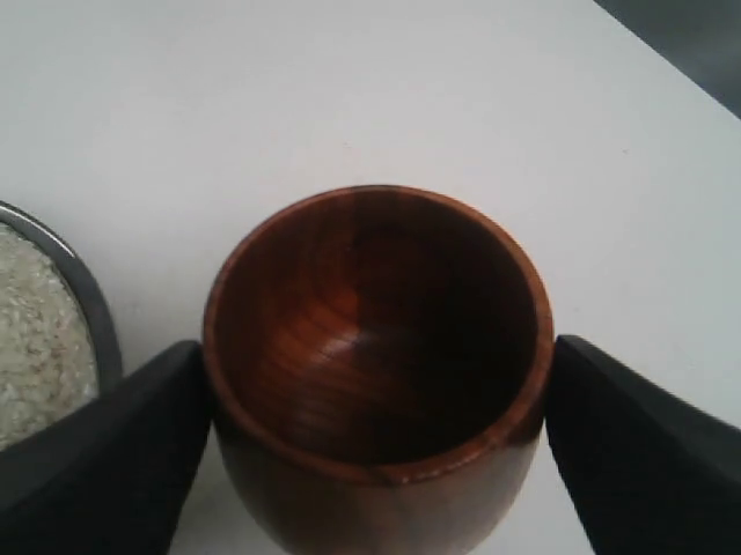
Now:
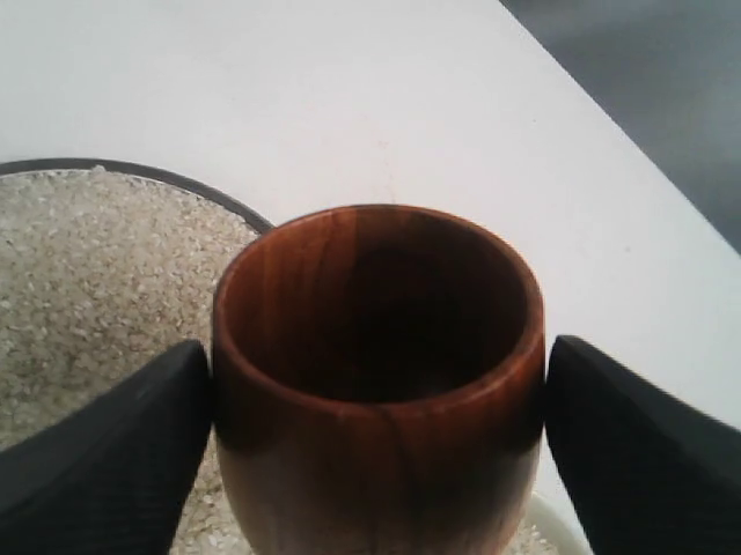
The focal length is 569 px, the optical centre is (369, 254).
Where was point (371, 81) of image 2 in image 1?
[374, 108]
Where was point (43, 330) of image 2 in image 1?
out of view
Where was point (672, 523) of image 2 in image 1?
on the gripper
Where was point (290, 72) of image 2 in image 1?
[266, 100]
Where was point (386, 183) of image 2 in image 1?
hidden
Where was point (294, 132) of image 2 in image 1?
[242, 167]
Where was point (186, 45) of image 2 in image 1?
[153, 78]
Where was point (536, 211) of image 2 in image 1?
[604, 285]
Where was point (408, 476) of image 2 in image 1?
moved
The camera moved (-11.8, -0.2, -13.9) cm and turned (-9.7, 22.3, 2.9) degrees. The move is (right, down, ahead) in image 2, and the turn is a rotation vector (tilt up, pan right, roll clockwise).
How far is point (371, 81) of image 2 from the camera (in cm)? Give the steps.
Same point in image 1: (374, 108)
Lens distortion: small
With the camera's turn undone = (374, 108) rotated by (9.7, -22.3, -2.9) degrees = (122, -13)
Parallax in x = 122 − 371 = -249 px
Pixels from centre = 122 − 369 = -247 px
Depth = (focal length × move right − pixels from centre × move ahead) / parallax = (569 × (-11.8) − (-247) × (-13.9)) / (-249) = (-6714.2 − 3433.3) / (-249) = -10147.5 / (-249) = 40.8 cm
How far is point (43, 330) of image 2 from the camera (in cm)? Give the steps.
Same point in image 1: out of view, so can't triangulate
Depth by eye ≈ 23.3 cm
